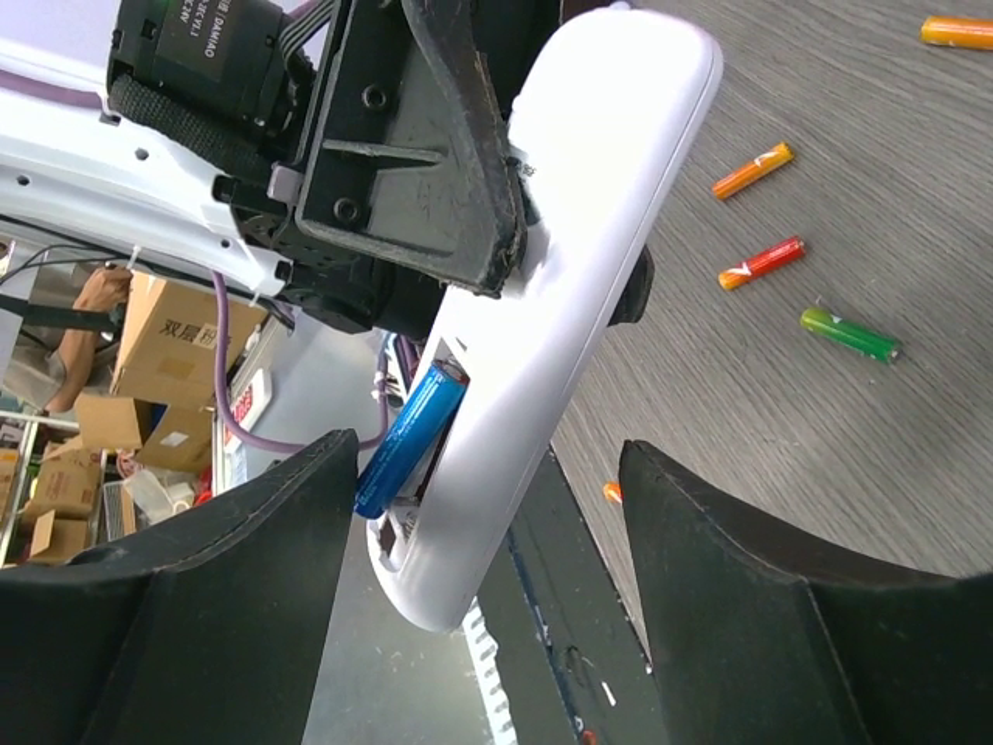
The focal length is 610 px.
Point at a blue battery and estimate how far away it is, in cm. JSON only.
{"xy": [432, 404], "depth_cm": 13.8}
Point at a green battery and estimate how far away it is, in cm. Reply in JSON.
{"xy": [818, 322], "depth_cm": 27.3}
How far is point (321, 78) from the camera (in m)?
0.17
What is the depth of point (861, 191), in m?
0.28
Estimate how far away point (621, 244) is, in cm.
10.7
